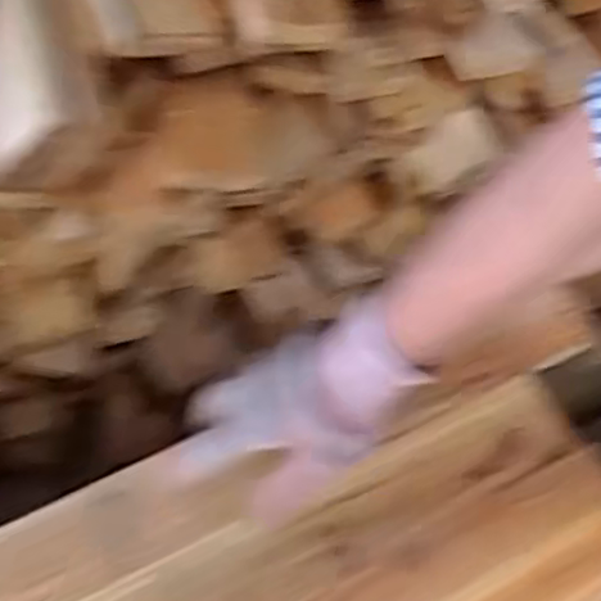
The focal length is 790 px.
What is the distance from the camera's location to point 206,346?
2.766ft

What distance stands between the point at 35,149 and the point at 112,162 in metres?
0.150

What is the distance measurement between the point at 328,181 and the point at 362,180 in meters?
0.033

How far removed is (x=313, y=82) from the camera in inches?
24.36

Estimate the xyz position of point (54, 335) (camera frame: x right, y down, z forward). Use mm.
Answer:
(-214, 26, 747)

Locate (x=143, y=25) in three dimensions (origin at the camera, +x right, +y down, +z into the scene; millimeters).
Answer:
(-95, -167, 473)

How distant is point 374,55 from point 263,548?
0.347 meters

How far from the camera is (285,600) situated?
1.677 feet

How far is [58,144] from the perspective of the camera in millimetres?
459

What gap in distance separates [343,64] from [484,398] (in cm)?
27.2

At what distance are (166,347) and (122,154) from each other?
28.0 cm

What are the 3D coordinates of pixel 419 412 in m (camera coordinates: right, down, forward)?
(0.083, 0.075, 0.560)

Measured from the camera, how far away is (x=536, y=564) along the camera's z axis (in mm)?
503

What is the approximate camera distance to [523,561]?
505mm

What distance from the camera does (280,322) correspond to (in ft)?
2.790

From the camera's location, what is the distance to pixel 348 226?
0.751 m

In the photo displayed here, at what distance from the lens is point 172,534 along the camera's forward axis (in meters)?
0.549
